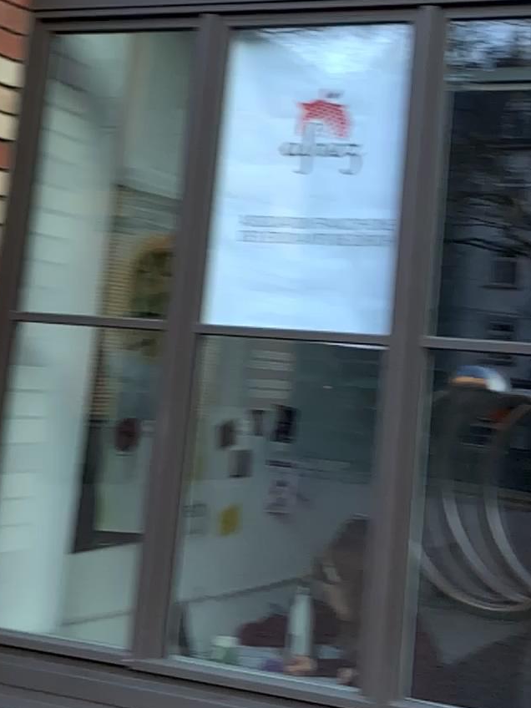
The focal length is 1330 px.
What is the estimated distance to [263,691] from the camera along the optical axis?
3033mm

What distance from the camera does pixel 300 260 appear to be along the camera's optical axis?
3.19 meters

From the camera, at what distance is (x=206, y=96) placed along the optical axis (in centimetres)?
327

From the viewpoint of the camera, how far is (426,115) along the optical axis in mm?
2953

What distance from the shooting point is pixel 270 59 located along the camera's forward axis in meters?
3.24

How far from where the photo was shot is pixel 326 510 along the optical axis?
4436 mm

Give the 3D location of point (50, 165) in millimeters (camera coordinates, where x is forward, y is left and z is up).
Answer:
(3866, 623, 545)

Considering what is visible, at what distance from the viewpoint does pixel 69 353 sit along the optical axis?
4025 millimetres

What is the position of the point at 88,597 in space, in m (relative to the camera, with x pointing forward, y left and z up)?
(4.21, 0.53, -0.72)

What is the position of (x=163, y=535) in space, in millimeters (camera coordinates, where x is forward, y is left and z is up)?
(3185, 233, -411)

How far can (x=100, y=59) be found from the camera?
418 cm

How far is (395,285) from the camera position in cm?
298
